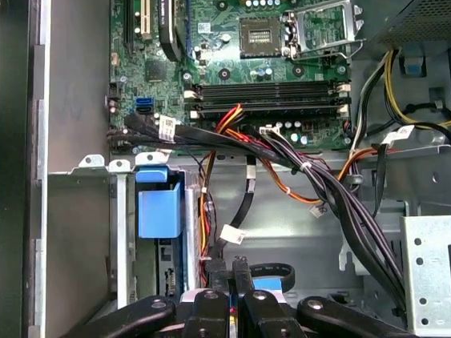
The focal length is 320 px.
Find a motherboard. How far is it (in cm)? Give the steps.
Position in the image: (216, 31)
Edge pixels: (111, 44), (348, 52)
Apparent size = sqrt((348 - 111)**2 + (52 - 44)**2) = 237 px
Real size ~ 24.2 cm
Depth = focal length * real size / apparent size = 320 * 24.2 / 237 = 32.7 cm
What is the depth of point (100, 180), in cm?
31.0
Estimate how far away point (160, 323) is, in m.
0.098
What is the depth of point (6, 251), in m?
0.164
